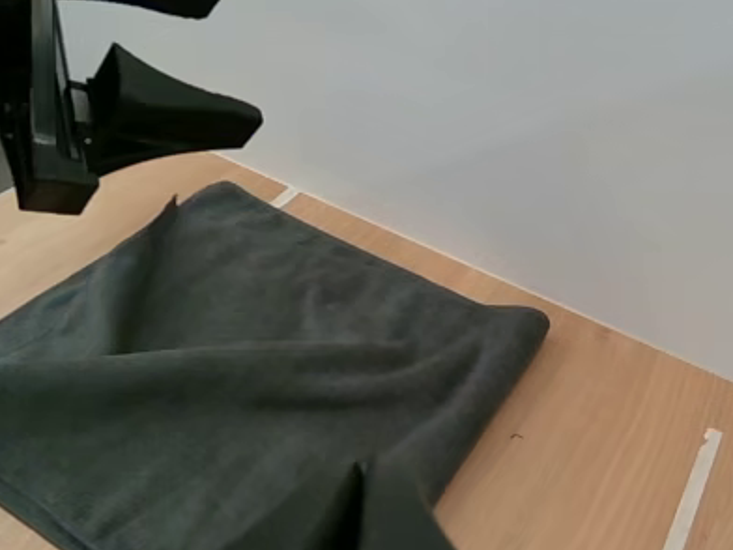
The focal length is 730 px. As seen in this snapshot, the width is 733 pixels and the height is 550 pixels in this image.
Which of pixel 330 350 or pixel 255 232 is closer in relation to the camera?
pixel 330 350

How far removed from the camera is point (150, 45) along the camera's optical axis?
74.9 centimetres

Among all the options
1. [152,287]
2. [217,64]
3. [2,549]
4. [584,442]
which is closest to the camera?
[2,549]

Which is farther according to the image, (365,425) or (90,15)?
(90,15)

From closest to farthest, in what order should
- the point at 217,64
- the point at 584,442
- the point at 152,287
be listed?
the point at 584,442 → the point at 152,287 → the point at 217,64

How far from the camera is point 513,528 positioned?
0.467 metres

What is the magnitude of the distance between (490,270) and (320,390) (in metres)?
0.204

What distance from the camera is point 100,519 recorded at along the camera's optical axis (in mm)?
470

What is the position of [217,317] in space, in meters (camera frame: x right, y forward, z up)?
(-0.118, 0.603, -0.034)

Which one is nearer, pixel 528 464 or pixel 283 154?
pixel 528 464

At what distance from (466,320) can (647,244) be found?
0.160 m

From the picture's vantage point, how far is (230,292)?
624mm

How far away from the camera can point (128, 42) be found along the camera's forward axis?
30.12 inches

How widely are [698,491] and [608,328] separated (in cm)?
16.3

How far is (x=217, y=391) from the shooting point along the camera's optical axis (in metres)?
0.529

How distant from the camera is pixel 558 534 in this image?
463 millimetres

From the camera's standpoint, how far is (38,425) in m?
0.509

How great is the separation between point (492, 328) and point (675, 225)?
16.6cm

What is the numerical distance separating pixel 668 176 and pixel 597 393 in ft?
0.578

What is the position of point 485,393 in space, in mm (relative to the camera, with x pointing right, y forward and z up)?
(90, 541, -90)

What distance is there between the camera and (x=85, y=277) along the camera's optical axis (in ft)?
2.102

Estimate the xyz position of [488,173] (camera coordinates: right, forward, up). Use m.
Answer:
(0.101, 0.588, 0.083)

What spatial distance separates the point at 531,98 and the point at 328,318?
23.8 cm
